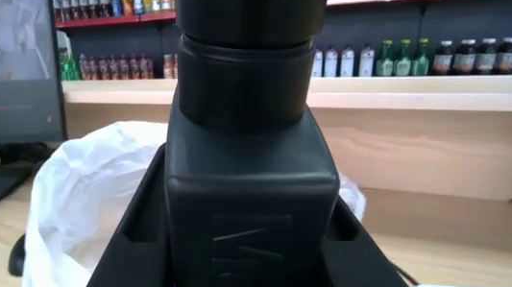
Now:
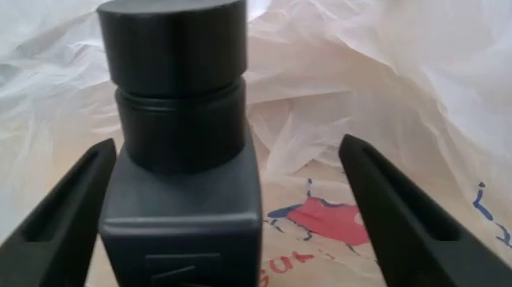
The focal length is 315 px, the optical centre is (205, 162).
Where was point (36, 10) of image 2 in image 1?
[113, 154]
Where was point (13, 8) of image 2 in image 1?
[106, 154]
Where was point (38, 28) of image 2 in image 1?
[112, 159]
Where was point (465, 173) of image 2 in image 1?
hidden
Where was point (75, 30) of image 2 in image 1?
[123, 158]
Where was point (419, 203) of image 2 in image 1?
on the gripper
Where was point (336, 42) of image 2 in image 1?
hidden
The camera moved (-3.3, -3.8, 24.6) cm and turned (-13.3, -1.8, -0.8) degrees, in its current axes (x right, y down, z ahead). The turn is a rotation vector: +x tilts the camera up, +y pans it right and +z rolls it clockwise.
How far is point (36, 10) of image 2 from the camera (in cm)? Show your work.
Match in image 1: (113, 154)
Lens distortion: small
With the camera's turn undone = (113, 154) rotated by (13.3, 1.8, 0.8) degrees = (121, 78)
Shift in x = 121 - 36 = 85 px
Pixels from centre = 121 - 205 = -84 px
Depth = (focal length * move right - pixels from centre * move ahead) / shift = (315 * (-3.3) - (-84) * 24.6) / 85 = (-1039.5 - (-2066.4)) / 85 = 1026.9 / 85 = 12.1 cm
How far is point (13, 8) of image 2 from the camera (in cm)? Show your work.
Match in image 1: (106, 154)
Lens distortion: small
With the camera's turn undone = (106, 154) rotated by (13.3, 1.8, 0.8) degrees = (114, 78)
Shift in x = 114 - 13 = 101 px
Pixels from centre = 114 - 205 = -91 px
Depth = (focal length * move right - pixels from centre * move ahead) / shift = (315 * (-3.3) - (-91) * 24.6) / 101 = (-1039.5 - (-2238.6)) / 101 = 1199.1 / 101 = 11.9 cm
